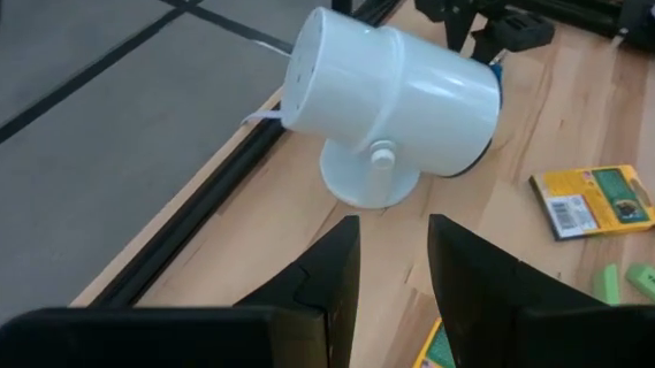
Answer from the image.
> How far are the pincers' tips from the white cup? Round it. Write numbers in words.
sixteen centimetres
